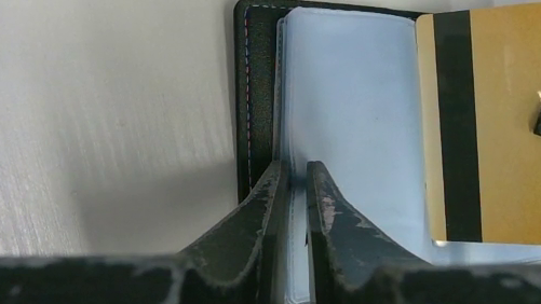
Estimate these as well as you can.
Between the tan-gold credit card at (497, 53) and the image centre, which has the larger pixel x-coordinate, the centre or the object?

the object

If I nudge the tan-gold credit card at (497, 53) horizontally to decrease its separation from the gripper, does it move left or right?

left

